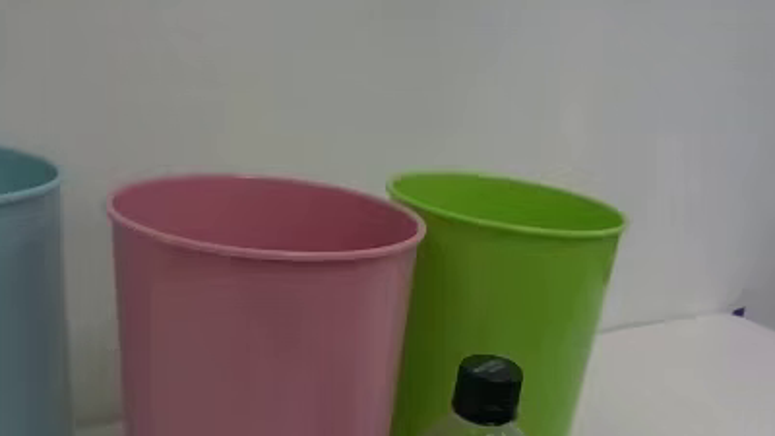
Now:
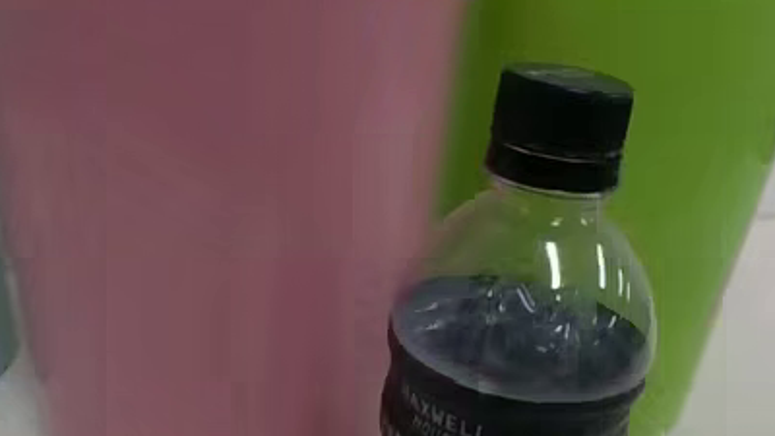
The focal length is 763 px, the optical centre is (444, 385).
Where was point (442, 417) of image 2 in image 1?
out of view
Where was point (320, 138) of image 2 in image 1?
[349, 384]
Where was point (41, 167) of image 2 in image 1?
[188, 411]
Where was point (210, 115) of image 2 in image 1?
[295, 381]
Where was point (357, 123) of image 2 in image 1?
[367, 371]
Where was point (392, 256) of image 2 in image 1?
[380, 435]
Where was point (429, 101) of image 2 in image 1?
[398, 347]
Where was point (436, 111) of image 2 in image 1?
[401, 349]
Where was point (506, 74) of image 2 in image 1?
[461, 368]
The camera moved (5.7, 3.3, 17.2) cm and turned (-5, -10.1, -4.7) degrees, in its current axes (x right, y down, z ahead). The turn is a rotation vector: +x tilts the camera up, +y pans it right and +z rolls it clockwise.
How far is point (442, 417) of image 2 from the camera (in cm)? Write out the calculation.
Match in image 1: out of view, so can't triangulate
Estimated depth ≈ 18.2 cm
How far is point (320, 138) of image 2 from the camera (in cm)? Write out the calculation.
Match in image 1: (349, 384)
Lens distortion: small
With the camera's turn undone = (349, 384) rotated by (5, 10.1, 4.7) degrees = (487, 315)
Shift in y = 315 - 138 = 177 px
Pixels from centre = 315 - 385 = -70 px
Depth = (focal length · move down - pixels from centre · move ahead) / shift = (763 · 3.3 - (-70) · 17.2) / 177 = (2517.9 - (-1204)) / 177 = 3721.9 / 177 = 21.0 cm
